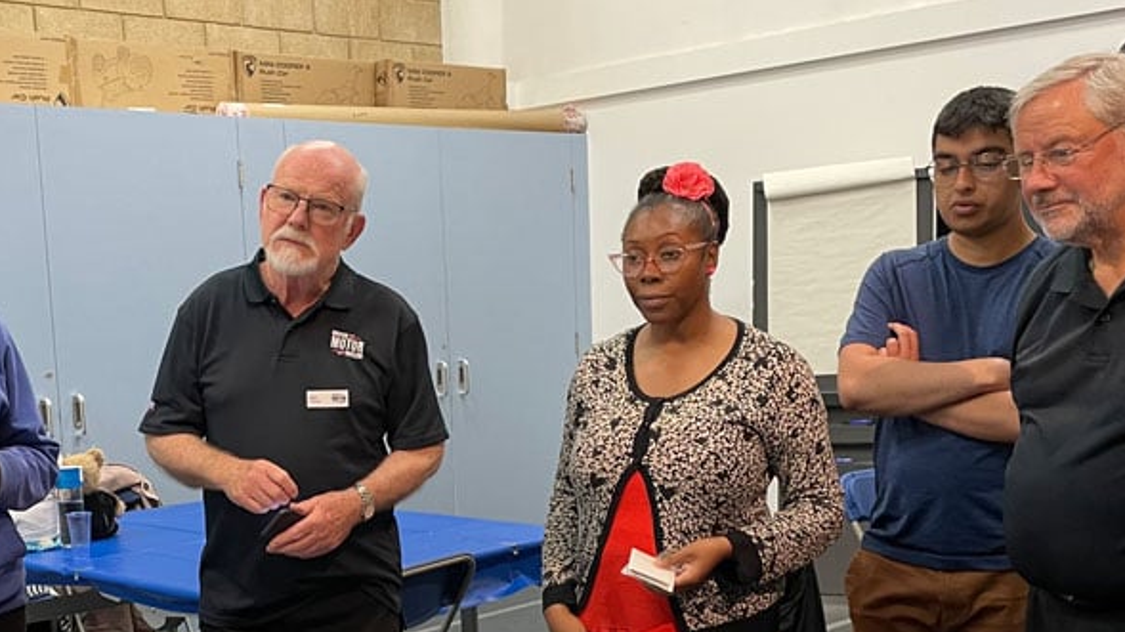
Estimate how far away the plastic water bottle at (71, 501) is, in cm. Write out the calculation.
Opposite edges: (68, 464), (77, 546)
Physical span ~ 24.0 cm
Span in the image = sqrt((77 - 68)**2 + (546 - 464)**2) = 82 px
Focal length ~ 1400 px
Distance = focal length * physical span / span in the image = 1400 * 24.0 / 82 = 409.8 cm
